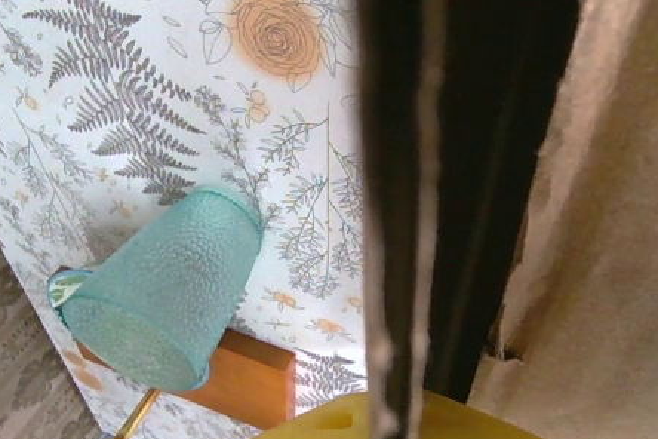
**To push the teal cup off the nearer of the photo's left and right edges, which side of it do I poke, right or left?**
right

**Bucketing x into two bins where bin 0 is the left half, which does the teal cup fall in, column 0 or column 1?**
column 0

